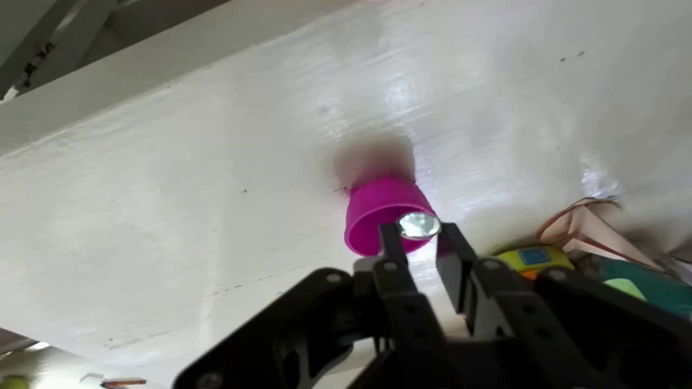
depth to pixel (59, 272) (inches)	11.2
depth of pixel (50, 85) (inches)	9.3
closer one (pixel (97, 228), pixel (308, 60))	pixel (308, 60)
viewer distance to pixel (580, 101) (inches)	9.1
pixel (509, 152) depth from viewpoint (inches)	10.0
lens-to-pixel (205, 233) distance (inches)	10.8
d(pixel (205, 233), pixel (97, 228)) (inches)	2.6
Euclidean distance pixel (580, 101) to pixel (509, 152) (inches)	1.9
